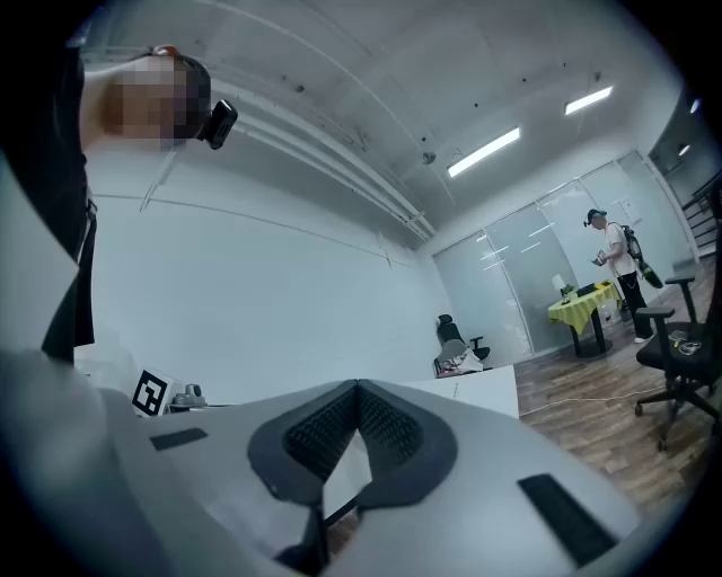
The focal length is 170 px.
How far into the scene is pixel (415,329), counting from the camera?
211.7 centimeters.
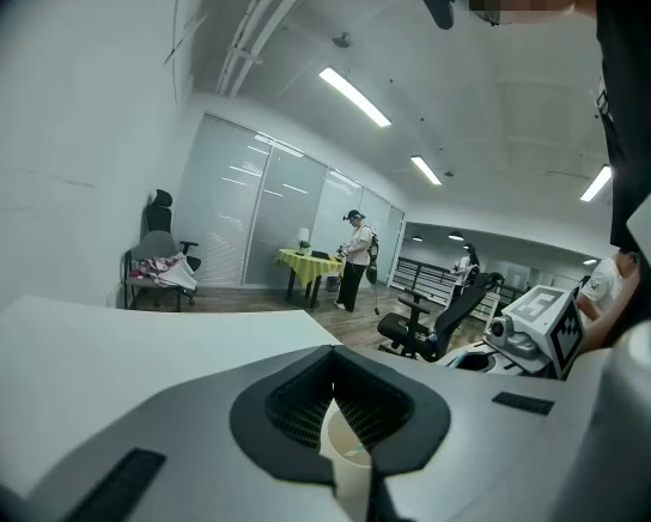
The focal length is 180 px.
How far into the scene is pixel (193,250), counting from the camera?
210.2 centimeters.
